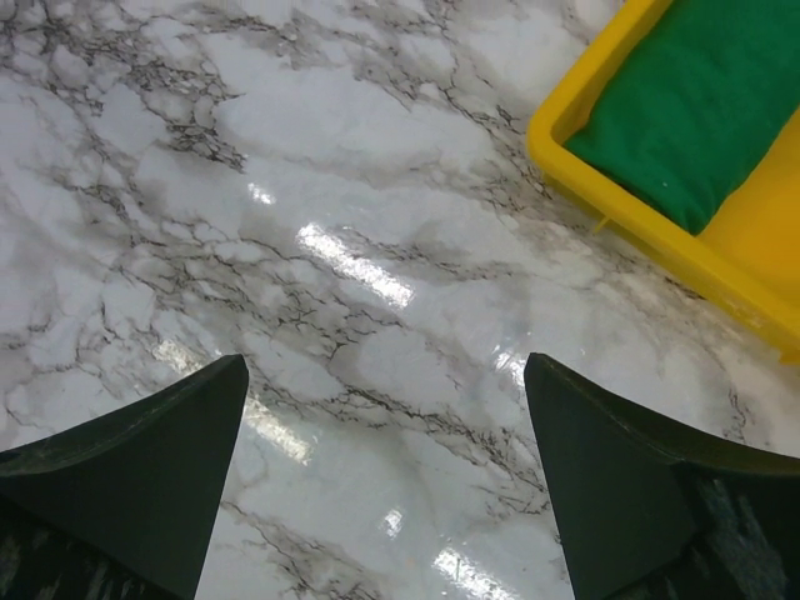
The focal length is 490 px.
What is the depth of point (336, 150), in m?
0.33
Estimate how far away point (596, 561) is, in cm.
9.7
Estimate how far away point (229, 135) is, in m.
0.34
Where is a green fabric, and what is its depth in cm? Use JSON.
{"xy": [701, 99], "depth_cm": 24.3}
